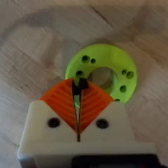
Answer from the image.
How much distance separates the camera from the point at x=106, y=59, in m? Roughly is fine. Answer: Roughly 0.20 meters
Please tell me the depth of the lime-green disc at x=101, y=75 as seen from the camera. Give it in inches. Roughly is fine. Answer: Roughly 9 inches
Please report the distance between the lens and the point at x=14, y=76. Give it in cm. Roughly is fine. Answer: Roughly 21 centimeters
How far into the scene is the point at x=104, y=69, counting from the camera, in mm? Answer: Roughly 218 millimeters
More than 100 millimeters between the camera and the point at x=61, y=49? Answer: Yes
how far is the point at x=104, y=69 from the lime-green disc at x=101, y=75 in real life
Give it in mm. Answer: Roughly 9 millimeters
